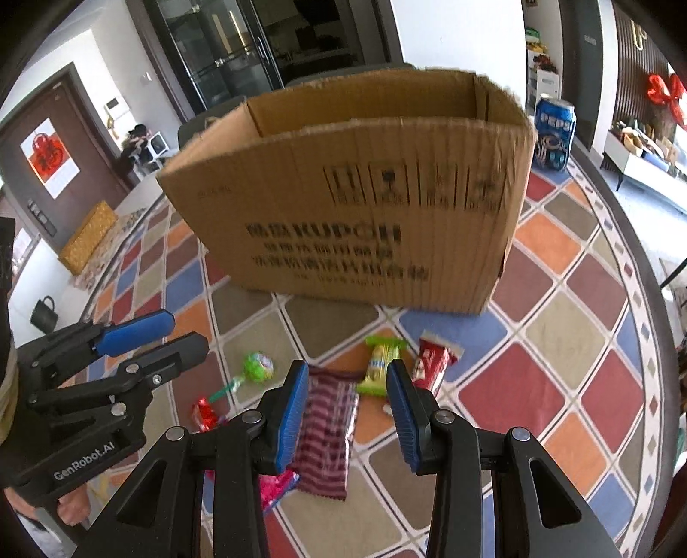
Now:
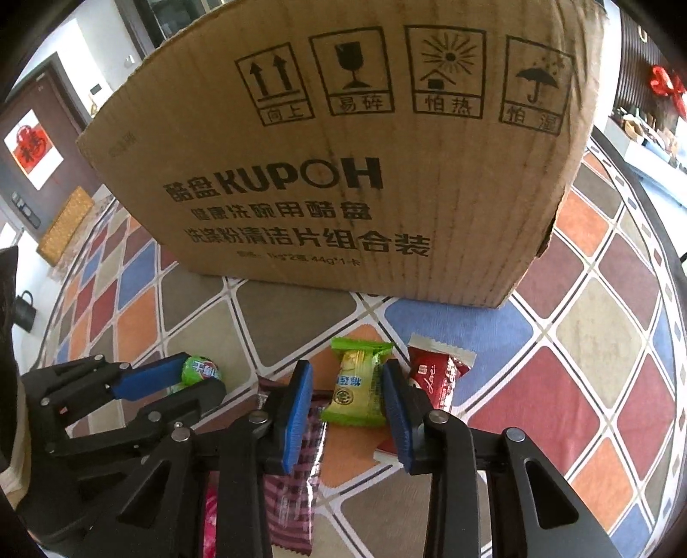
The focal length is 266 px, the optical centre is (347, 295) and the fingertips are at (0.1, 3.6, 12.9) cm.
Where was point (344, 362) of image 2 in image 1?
[374, 351]
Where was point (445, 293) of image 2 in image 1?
[441, 305]
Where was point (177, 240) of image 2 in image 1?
[243, 263]
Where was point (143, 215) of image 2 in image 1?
[218, 243]
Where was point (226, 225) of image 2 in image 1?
[290, 256]
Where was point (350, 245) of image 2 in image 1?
[378, 273]
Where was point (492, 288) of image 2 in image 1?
[472, 301]
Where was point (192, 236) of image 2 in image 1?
[258, 261]
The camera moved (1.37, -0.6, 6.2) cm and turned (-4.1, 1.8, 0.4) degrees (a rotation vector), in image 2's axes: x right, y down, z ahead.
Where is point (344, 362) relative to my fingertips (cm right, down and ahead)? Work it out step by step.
Same point in image 1: (374, 351)
Lens distortion: small
Corrected for the turn = (374, 351) rotated by (4.1, -1.8, -0.4) degrees = (366, 331)
Disparity in y = 331 - 362 = -31 px
Pixels from centre = 331 - 295 = 36 px
Depth = (focal length × move down - pixels from centre × move ahead) / disparity = (266 × (-0.6) - 36 × 6.2) / (-31) = (-159.6 - 223.2) / (-31) = -382.8 / (-31) = 12.3 cm
Right of the camera = (x - centre x) × depth / focal length = (344 - 347) × 12.3 / 266 = -0.1 cm
Down from the camera = (y - centre y) × depth / focal length = (362 - 295) × 12.3 / 266 = 3.1 cm
Offset = (right, down, depth) - fingertips = (-0.1, 3.1, 12.3) - (0.1, 3.6, 12.9) = (-0.2, -0.5, -0.6) cm
Between the fingers? yes
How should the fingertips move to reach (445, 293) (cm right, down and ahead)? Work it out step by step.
Same point in image 1: (441, 305)
Lens distortion: small
Corrected for the turn = (441, 305) rotated by (4.1, -1.8, -0.4) degrees = (432, 285)
Disparity in x = 432 - 445 = -13 px
Pixels from centre = 432 - 347 = 85 px
Depth = (focal length × move right - pixels from centre × move ahead) / disparity = (266 × 1.37 - 85 × 6.2) / (-13) = (364.42 - 527) / (-13) = -162.58 / (-13) = 12.5 cm
Right of the camera ≈ 4.9 cm
Down from the camera ≈ -0.1 cm
Offset = (right, down, depth) - fingertips = (4.9, -0.1, 12.5) - (0.1, 3.6, 12.9) = (4.8, -3.7, -0.4) cm
Between the fingers? no
